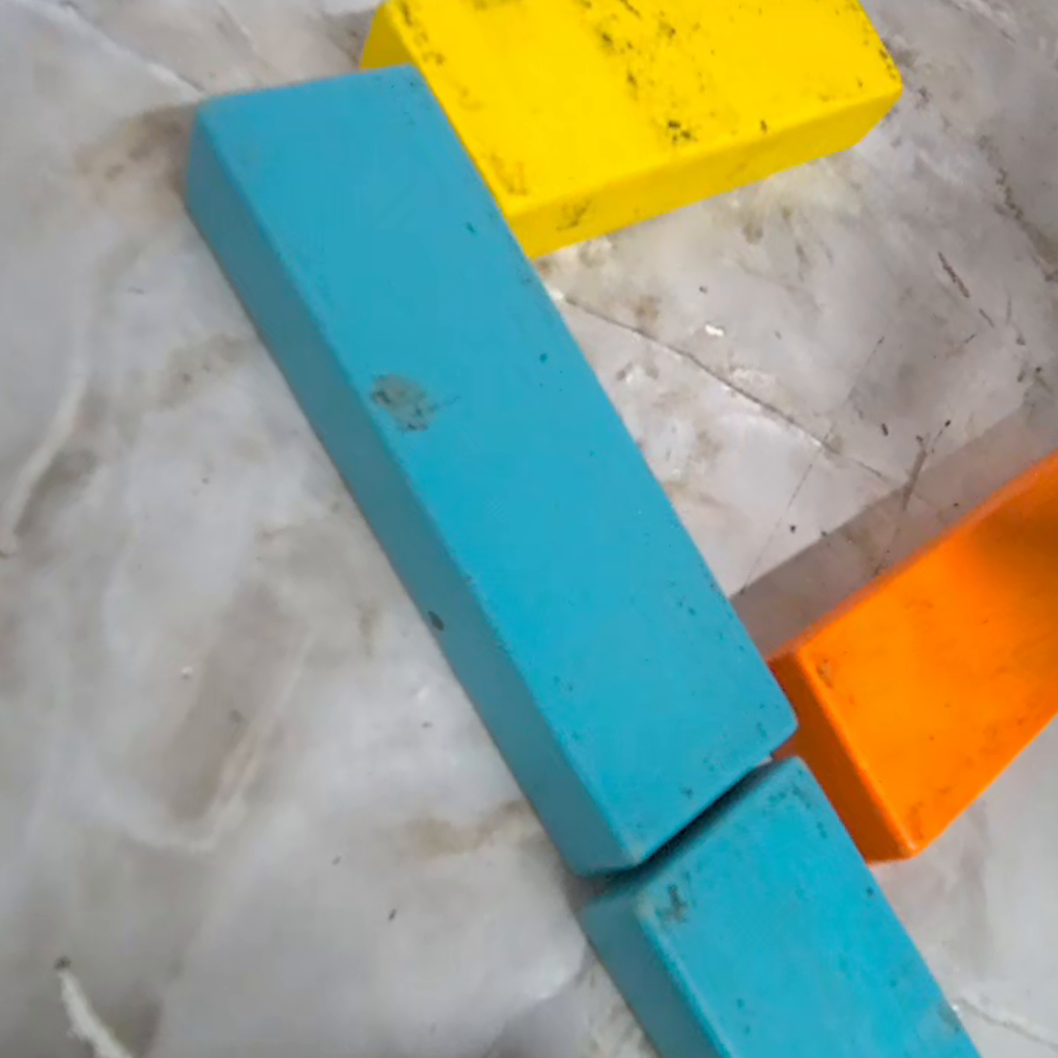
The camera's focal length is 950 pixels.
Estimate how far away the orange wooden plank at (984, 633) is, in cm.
12.9
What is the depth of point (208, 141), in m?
0.10
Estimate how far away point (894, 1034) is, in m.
0.10
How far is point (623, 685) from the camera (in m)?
0.10
